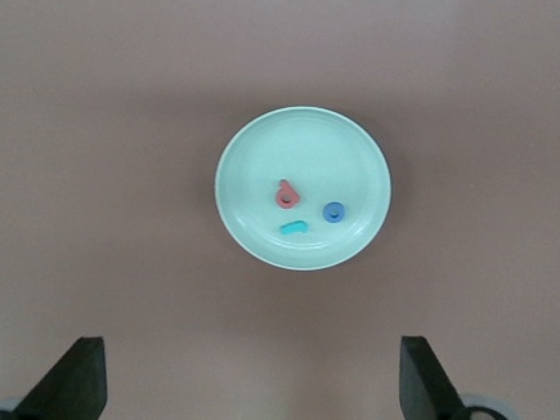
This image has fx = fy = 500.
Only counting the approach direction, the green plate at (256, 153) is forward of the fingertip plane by 41.9cm.
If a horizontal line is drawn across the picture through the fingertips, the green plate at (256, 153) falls above it.
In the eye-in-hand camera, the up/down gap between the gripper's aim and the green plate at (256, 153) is 3.1cm up.
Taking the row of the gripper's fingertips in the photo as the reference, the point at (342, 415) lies below it.
